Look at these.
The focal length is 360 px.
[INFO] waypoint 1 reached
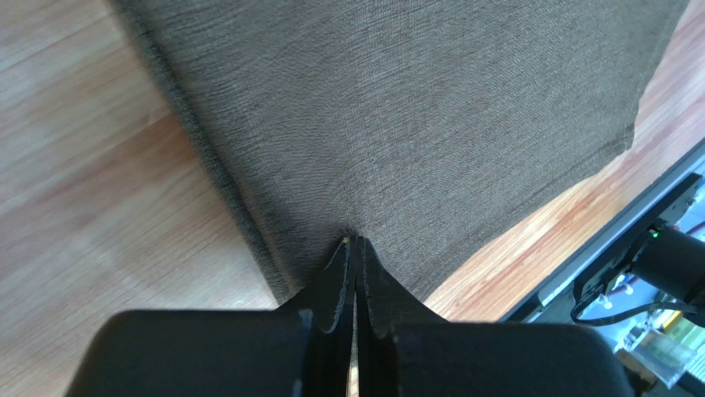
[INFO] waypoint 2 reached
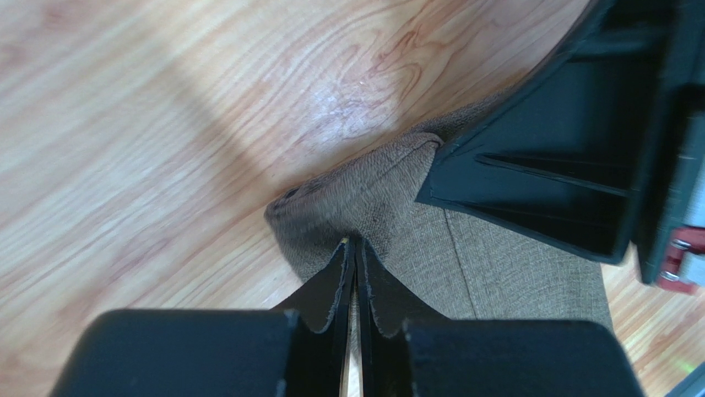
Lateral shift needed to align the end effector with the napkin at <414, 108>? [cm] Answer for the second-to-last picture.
right by 2.2cm
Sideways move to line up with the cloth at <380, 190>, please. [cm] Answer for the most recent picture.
right by 1.0cm
